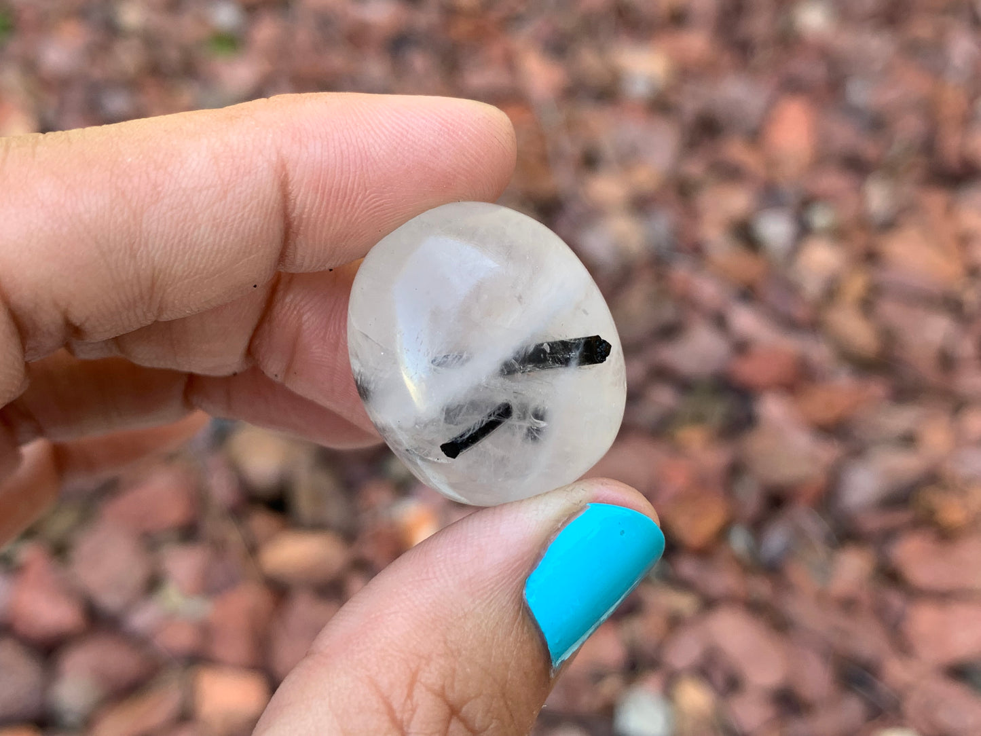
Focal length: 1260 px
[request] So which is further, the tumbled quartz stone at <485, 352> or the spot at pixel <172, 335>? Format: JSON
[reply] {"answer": "spot at pixel <172, 335>"}
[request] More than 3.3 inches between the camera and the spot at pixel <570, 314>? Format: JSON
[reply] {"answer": true}
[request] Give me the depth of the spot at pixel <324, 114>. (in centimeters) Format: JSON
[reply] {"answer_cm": 13.2}
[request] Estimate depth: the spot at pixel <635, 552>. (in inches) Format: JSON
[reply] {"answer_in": 4.9}
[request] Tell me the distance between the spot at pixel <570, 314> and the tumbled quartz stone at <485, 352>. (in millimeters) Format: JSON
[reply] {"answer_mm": 9}
